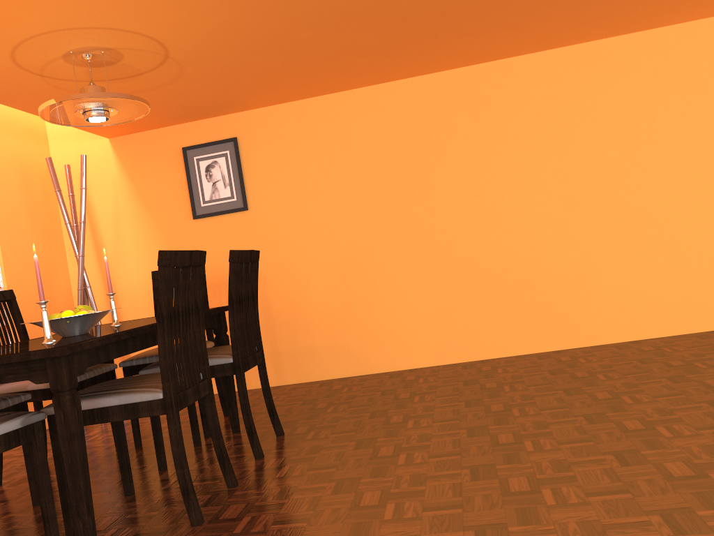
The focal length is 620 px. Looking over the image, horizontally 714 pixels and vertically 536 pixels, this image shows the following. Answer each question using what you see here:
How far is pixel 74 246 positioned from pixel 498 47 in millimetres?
2695

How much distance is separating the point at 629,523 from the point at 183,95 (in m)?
2.91

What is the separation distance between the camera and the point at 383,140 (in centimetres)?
370

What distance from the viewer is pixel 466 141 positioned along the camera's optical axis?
3.63 metres

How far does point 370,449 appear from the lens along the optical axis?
2253 millimetres

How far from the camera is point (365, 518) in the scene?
5.40 ft

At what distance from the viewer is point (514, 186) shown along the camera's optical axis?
11.8 feet

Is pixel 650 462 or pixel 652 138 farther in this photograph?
pixel 652 138

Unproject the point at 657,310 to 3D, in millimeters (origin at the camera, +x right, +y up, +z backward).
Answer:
(1699, -238, -3492)

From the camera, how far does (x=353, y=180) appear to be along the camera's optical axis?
3736 millimetres

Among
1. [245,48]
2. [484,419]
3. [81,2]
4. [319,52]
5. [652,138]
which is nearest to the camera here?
[81,2]

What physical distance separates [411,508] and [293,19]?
1.94 metres

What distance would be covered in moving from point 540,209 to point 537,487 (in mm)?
2190

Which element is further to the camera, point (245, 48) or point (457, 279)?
point (457, 279)

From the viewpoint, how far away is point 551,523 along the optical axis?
1453 millimetres

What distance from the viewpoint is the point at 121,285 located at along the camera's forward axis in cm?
399

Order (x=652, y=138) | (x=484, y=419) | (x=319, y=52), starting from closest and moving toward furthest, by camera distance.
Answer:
(x=484, y=419)
(x=319, y=52)
(x=652, y=138)

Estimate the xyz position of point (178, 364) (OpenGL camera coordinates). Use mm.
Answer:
(-542, -293, -1875)

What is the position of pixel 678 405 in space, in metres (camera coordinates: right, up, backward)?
(1.14, -0.49, -2.20)

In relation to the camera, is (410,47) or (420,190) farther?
(420,190)

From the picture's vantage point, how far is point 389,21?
9.02 feet

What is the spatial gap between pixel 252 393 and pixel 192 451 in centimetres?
113

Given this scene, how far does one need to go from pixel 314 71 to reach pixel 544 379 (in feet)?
6.40
